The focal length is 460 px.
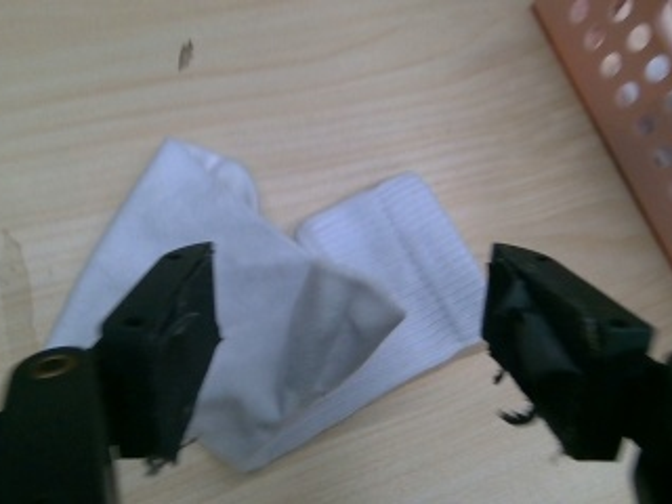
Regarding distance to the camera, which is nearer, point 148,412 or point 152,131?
point 148,412

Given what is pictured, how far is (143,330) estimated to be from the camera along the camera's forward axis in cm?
6.6

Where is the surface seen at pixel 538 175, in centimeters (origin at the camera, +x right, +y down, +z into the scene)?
(8.9, -3.4, 20.5)

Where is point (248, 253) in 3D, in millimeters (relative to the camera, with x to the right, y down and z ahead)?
(-30, 0, 158)

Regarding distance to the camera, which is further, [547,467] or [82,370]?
[547,467]

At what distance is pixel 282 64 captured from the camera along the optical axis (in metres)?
0.203

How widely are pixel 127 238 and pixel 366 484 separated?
118mm

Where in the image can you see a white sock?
(309, 305)

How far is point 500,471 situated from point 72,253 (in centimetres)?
17.5

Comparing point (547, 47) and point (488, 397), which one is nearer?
point (488, 397)

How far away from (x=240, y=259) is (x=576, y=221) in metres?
0.144

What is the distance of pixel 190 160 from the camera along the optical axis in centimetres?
16.3

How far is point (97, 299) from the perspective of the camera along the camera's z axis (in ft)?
0.490

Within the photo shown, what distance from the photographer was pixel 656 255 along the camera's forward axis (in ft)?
0.663

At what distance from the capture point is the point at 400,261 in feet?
0.600

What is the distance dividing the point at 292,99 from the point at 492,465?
16.4 centimetres

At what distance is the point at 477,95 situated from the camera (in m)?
0.214

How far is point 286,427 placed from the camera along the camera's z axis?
15.4 centimetres
